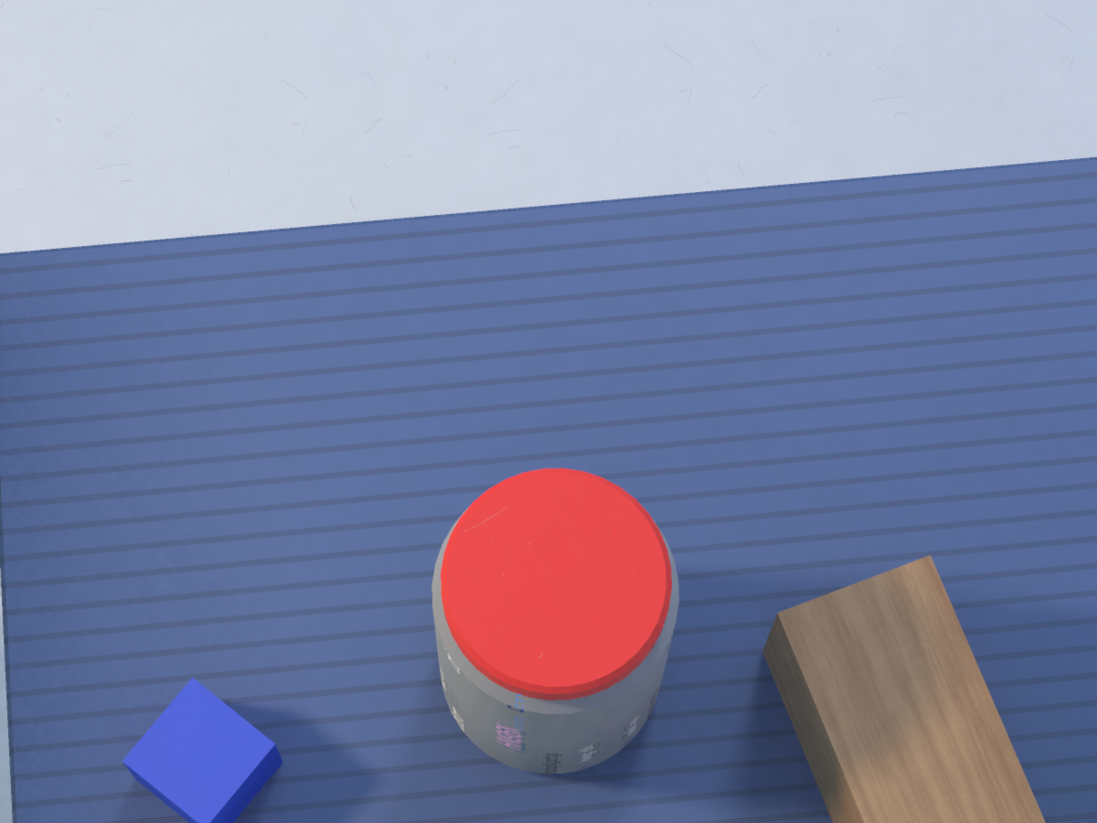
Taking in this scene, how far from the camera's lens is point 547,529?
99.8cm

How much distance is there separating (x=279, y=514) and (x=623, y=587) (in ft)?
0.662

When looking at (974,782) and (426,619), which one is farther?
(426,619)

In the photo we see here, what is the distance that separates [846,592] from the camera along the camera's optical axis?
107.4 centimetres

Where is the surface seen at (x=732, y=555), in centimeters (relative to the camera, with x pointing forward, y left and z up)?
(114.6, -7.0, -5.5)

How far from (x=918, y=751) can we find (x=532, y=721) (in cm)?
14.1

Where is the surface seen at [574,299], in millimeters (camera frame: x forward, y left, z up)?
(1174, -10, 43)

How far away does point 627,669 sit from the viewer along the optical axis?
0.987 metres

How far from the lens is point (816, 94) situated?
6.179ft

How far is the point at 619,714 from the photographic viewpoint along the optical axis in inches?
40.84

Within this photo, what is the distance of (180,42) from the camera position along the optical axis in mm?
1888

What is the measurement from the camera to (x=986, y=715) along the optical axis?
1.062 m

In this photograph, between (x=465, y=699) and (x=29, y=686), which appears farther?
(x=29, y=686)

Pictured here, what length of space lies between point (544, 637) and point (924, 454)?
231 millimetres

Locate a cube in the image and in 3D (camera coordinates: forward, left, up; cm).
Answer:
(203, 758), at (108.3, 12.4, -12.4)

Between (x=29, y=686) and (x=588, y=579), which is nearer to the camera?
(x=588, y=579)

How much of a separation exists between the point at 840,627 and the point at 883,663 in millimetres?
20

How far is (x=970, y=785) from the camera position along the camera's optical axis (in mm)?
1055
